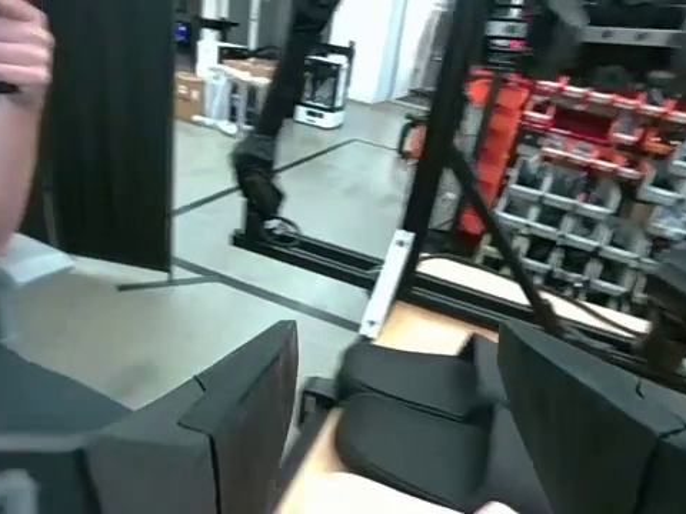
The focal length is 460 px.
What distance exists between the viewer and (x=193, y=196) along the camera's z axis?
291.3 centimetres

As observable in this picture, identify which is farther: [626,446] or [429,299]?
[429,299]

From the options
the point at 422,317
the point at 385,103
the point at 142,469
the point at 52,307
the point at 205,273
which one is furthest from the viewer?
the point at 385,103

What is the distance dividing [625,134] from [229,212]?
2094 mm

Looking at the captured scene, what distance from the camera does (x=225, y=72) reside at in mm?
4156

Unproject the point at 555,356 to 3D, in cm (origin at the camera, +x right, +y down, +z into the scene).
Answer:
(3.9, 1.8, 8.3)

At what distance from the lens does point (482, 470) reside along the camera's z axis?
15.13 inches

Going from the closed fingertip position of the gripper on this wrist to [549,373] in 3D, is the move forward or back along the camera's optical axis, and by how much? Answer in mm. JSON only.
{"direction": "back", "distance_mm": 27}

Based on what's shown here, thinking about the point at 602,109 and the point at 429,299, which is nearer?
the point at 429,299

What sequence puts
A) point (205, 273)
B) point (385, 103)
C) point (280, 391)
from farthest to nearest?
point (385, 103)
point (205, 273)
point (280, 391)

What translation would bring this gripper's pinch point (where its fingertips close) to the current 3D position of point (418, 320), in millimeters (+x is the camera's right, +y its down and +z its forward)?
(90, 68, 521)

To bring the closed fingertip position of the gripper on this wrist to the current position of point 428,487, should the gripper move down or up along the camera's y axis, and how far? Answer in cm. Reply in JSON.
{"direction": "down", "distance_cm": 16.6}

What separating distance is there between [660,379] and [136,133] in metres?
1.84

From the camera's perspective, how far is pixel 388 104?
542.2 cm

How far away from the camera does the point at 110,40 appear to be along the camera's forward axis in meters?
1.67

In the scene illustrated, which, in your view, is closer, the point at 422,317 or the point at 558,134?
the point at 422,317

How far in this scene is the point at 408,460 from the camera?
1.271ft

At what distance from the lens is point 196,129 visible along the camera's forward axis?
14.205 ft

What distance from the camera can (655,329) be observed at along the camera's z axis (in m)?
0.59

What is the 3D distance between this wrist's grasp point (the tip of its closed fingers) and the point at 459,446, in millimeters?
347

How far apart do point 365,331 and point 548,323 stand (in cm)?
24.6

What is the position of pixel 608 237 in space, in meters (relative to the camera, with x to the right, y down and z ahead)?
(1.166, -0.085, 1.998)

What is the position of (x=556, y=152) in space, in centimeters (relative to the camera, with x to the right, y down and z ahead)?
(93.4, -45.9, 199.4)

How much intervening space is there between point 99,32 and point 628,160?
6.943 ft

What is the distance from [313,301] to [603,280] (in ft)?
4.32

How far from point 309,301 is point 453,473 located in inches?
67.34

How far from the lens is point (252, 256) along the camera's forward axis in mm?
2372
